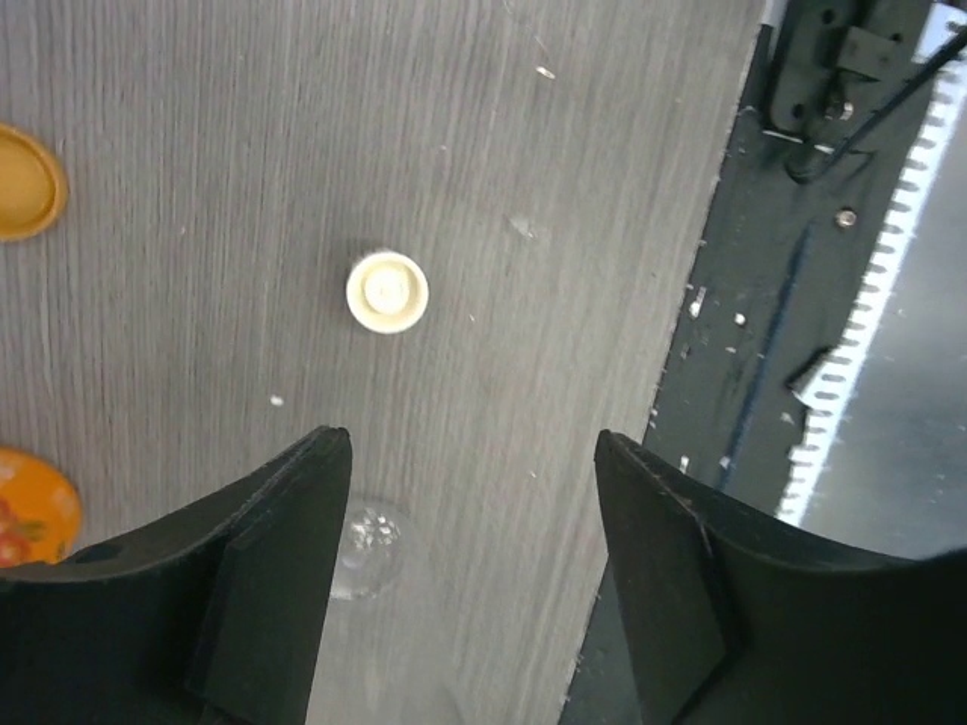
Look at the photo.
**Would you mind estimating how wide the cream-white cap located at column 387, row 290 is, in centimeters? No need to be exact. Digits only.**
3

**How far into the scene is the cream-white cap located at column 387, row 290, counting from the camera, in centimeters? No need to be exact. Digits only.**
24

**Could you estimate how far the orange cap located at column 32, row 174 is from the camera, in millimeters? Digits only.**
215

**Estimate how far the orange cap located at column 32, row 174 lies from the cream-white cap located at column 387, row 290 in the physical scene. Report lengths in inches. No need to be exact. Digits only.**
5

